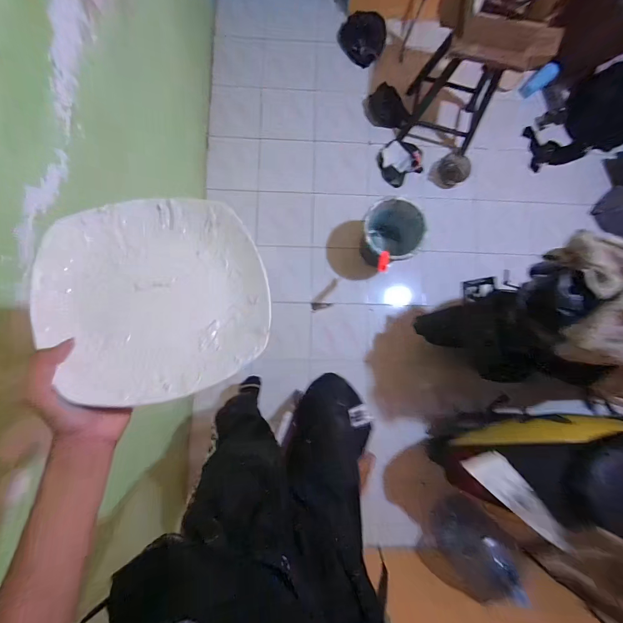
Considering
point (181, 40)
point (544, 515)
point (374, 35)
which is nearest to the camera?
point (544, 515)

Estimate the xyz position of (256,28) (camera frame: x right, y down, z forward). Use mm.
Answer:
(-289, -1495, 1665)

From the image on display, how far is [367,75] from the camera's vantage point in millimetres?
1677

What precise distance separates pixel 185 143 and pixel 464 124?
4.727ft

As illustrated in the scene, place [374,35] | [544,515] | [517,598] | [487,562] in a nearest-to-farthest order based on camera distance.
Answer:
[544,515] → [517,598] → [487,562] → [374,35]

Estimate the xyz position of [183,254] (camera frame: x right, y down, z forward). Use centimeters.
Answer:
(-15.7, -7.0, 38.6)

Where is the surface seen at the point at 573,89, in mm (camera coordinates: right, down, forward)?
(1410, -1195, 1693)

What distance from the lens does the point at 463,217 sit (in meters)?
1.60

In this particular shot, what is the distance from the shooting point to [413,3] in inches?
66.49

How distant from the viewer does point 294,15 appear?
1.71m

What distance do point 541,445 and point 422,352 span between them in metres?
0.60

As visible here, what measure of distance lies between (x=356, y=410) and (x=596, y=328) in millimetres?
605

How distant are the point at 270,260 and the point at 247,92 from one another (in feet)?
2.95

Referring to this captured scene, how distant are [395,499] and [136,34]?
2.20 meters

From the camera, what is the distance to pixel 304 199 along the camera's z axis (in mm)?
1637

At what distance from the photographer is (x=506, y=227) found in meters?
1.37

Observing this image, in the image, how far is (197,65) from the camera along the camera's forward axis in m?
1.54

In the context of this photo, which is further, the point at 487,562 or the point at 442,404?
the point at 442,404

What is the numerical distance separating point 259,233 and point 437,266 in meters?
0.99

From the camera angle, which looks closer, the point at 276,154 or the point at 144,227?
the point at 144,227

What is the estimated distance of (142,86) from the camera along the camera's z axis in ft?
3.51

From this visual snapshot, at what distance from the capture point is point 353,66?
66.99 inches

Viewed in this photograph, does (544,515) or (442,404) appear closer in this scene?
(544,515)
